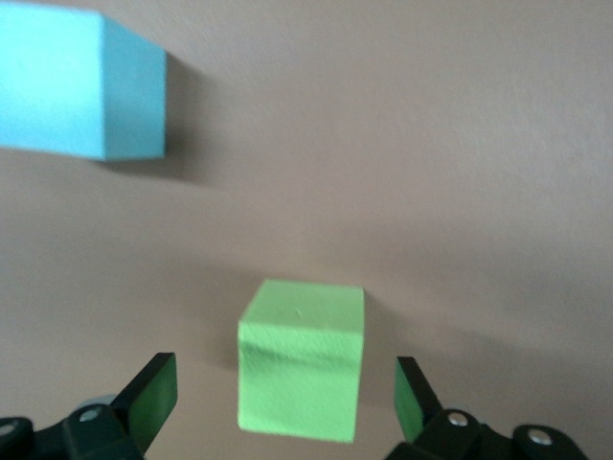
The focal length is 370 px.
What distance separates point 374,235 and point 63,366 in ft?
0.762

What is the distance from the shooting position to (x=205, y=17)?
0.200m

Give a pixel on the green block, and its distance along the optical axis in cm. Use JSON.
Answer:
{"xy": [301, 369], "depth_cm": 17.4}

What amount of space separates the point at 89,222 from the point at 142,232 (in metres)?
0.035

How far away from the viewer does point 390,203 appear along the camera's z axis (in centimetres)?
21.4

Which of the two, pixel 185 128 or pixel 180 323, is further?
pixel 180 323

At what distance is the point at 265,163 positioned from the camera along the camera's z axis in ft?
0.705

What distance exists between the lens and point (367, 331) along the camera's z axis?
0.766ft

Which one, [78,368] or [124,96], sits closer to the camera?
[124,96]

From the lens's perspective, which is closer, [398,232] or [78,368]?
[398,232]

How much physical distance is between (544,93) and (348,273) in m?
0.144

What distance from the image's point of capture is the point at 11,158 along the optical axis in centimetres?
22.5

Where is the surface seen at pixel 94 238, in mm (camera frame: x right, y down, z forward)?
(-136, 3, 233)

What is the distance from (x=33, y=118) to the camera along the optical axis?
0.160m

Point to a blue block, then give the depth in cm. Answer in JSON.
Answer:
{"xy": [82, 86], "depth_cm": 15.5}

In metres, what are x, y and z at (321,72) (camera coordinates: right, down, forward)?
(0.006, -0.088, 0.201)

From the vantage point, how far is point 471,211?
0.693 feet

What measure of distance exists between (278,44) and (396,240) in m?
0.127

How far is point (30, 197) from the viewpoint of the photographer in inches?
9.07
